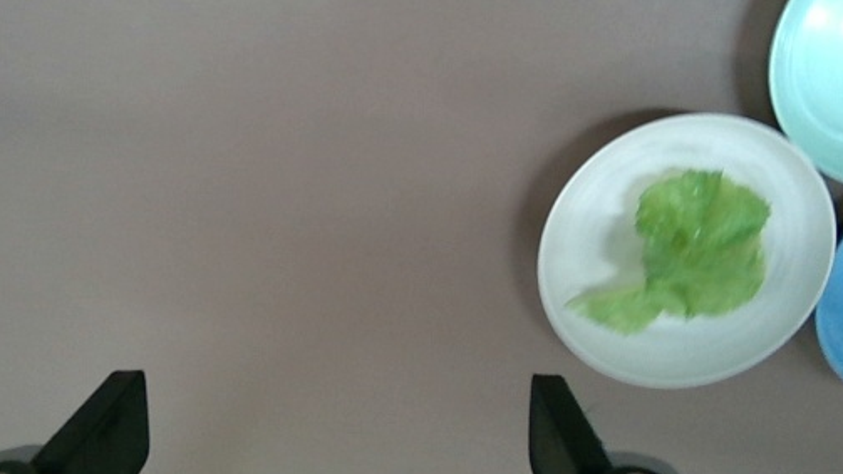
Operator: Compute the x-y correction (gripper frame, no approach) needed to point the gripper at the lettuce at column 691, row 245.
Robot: 25.3 centimetres right, 3.0 centimetres down
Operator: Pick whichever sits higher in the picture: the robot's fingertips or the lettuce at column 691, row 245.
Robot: the lettuce at column 691, row 245
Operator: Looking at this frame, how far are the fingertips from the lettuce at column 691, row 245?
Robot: 42.3 centimetres
